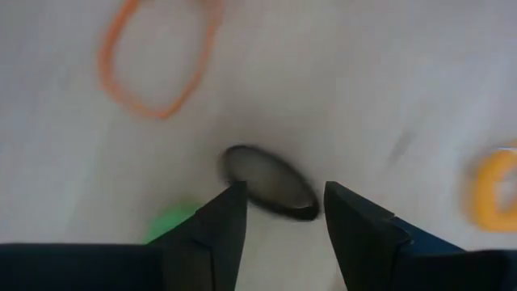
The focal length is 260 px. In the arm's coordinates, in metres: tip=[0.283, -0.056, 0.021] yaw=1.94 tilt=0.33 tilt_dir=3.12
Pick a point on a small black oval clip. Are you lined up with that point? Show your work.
Small black oval clip: pixel (271, 185)
Spot straight below the gripper: (273, 182)
Gap right in the image ≈ -0.002 m
Gap up in the image ≈ -0.002 m
Image right, in the arm's axes = (cos(yaw), sin(yaw)) = (cos(1.94), sin(1.94)) = (-0.361, 0.933)
Image up, in the arm's axes = (-sin(yaw), cos(yaw)) = (-0.933, -0.361)
Move = gap right × image right + gap up × image up = -0.002 × (-0.361, 0.933) + (-0.002) × (-0.933, -0.361) = (0.003, -0.001) m
Goal = tip + move = (0.283, -0.056) + (0.003, -0.001) = (0.286, -0.057) m
Distance to move = √(0.003² + (-0.001)²) = 0.003 m
Lined up (within 0.02 m)? 0.003 < 0.02, so yes
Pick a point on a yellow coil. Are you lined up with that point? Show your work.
Yellow coil: pixel (493, 194)
Spot straight below the gripper: (273, 182)
Gap right in the image ≈ 0.131 m
Gap up in the image ≈ -0.011 m
Image right, in the arm's axes = (cos(yaw), sin(yaw)) = (cos(1.94), sin(1.94)) = (-0.361, 0.933)
Image up, in the arm's axes = (-sin(yaw), cos(yaw)) = (-0.933, -0.361)
Move = gap right × image right + gap up × image up = 0.131 × (-0.361, 0.933) + (-0.011) × (-0.933, -0.361) = (-0.037, 0.126) m
Goal = tip + move = (0.283, -0.056) + (-0.037, 0.126) = (0.246, 0.070) m
Distance to move = √((-0.037)² + 0.126²) = 0.131 m
Lined up (within 0.02 m)? 0.131 ≥ 0.02, so no
